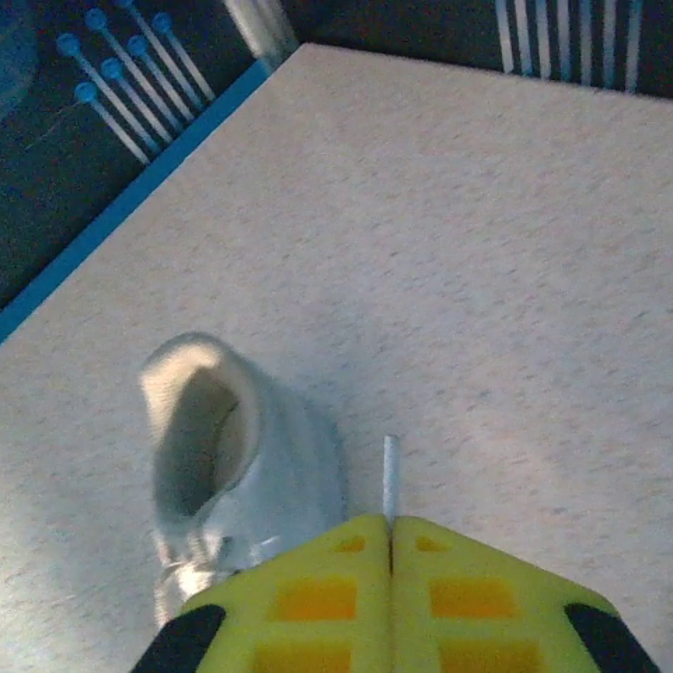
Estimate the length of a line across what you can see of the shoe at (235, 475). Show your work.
Physical span ≈ 10.7 cm
Opposite edges: (152, 481), (343, 469)
Span in the image = √((343 - 152)² + (481 - 469)²) = 191 px
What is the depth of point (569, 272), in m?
0.355
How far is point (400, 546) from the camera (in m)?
0.078
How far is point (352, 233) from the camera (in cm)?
44.0
